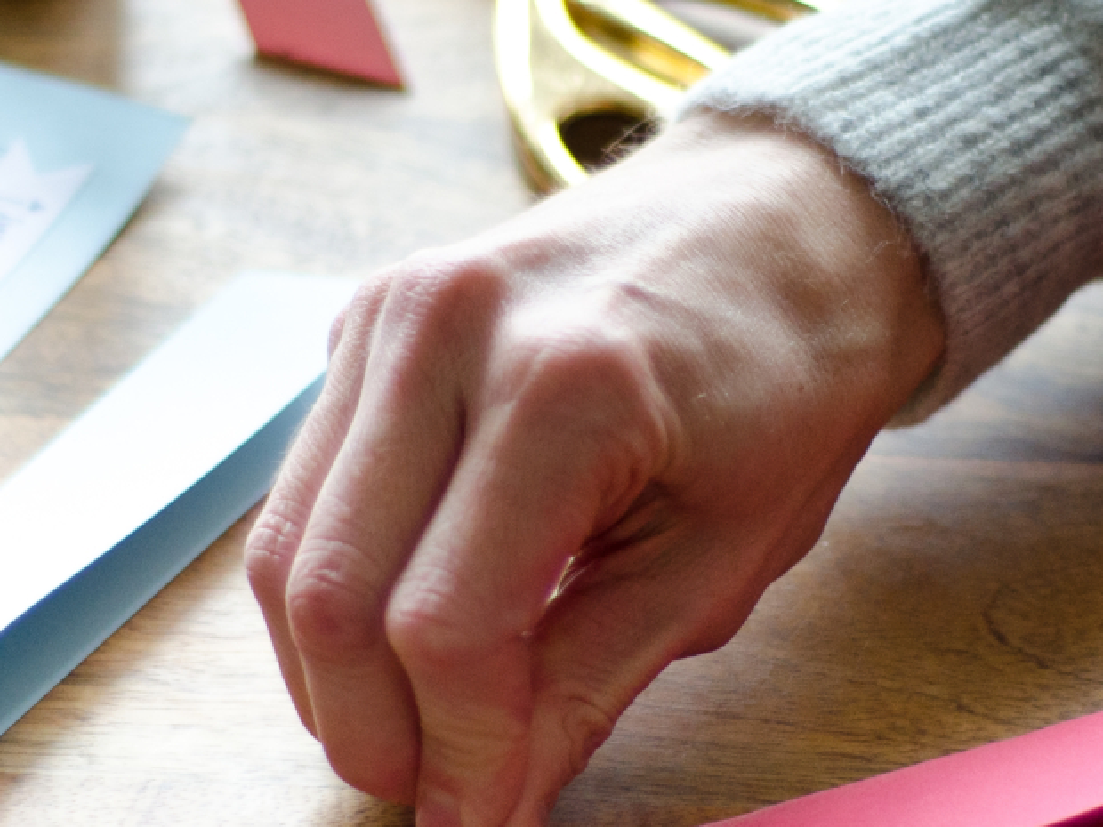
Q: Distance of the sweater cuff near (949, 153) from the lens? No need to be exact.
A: 55 centimeters.
